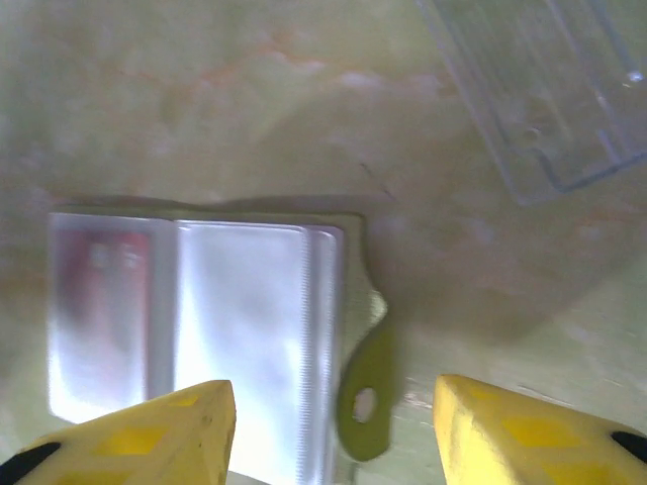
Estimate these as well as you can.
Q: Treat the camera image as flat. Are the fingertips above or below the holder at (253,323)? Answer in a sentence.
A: The fingertips appear below the holder at (253,323) in the camera image.
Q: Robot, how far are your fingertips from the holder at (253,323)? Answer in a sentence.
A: It measures 2.5 inches.
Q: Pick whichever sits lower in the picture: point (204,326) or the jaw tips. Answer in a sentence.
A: In the picture, the jaw tips appear lower than point (204,326).
